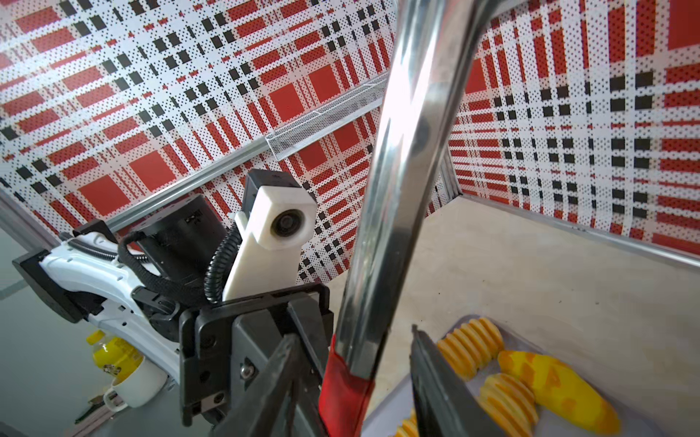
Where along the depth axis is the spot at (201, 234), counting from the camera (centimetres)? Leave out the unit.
19.7
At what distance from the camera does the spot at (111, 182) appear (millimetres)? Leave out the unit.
570
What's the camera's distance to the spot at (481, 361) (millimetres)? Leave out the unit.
384
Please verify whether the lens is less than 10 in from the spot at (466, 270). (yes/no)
no
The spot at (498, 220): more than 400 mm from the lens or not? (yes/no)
yes
